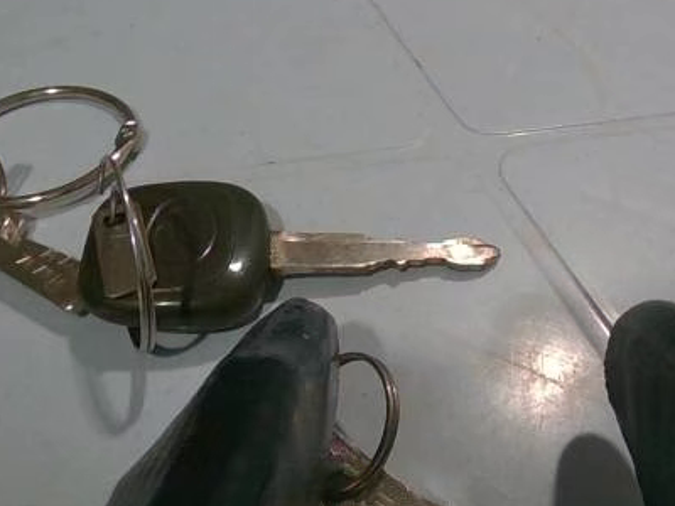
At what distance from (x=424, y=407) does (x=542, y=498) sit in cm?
2.4

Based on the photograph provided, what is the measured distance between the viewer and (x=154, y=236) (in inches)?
4.83

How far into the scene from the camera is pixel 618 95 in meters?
0.17

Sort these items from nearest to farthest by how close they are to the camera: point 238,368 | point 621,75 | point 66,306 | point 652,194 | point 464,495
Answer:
point 238,368 < point 464,495 < point 66,306 < point 652,194 < point 621,75

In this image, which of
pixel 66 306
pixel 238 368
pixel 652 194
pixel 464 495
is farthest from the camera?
pixel 652 194

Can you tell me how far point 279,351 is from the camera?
88mm

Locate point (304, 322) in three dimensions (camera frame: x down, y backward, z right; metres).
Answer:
(0.011, -0.106, -0.005)

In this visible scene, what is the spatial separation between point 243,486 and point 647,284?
0.327ft

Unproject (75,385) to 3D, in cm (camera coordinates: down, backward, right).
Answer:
(2.2, -11.7, -4.3)

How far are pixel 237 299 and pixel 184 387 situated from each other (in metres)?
0.02

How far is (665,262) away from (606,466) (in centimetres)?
5.1

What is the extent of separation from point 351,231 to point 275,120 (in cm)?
4.0

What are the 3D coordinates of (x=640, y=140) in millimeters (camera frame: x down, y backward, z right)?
(-27, -161, 73)

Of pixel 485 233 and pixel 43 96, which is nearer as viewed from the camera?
pixel 485 233

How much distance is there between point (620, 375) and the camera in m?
0.10

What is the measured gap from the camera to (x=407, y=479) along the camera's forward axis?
105 millimetres

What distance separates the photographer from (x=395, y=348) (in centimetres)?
12.2

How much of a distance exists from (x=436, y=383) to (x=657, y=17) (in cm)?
14.7

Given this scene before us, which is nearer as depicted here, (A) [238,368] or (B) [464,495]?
(A) [238,368]

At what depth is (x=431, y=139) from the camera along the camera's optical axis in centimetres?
16.2

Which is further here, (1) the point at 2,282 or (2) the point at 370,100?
(2) the point at 370,100

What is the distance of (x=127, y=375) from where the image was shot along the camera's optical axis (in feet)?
0.39

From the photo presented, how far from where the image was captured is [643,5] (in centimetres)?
20.4
